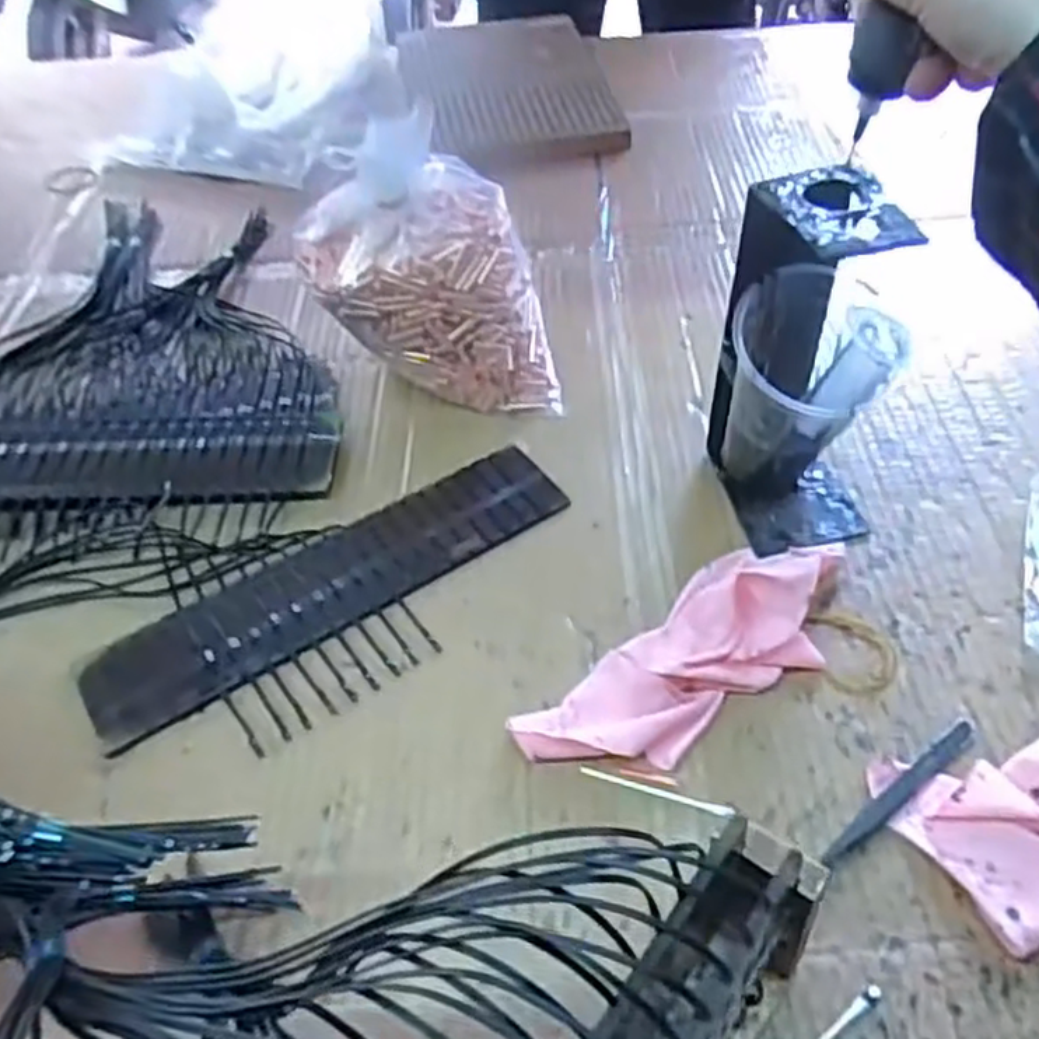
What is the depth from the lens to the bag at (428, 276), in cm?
56.3
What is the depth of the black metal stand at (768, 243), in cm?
48.0
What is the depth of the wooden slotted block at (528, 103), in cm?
92.6
